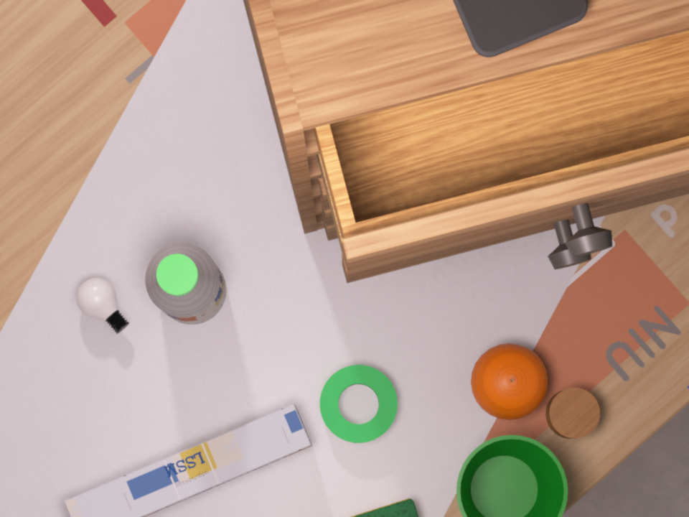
Find the depth of the bulb at x=100, y=303. (Unit: m) No need to be exact. Number only.
Answer:
1.7
Quick sanity check: the cup at x=512, y=480 more than 1.4 m out from the camera? Return a boolean.
Answer:
true
What's the depth to the box at x=196, y=468 (m)? No need to be exact. Number only.
Answer:
1.7
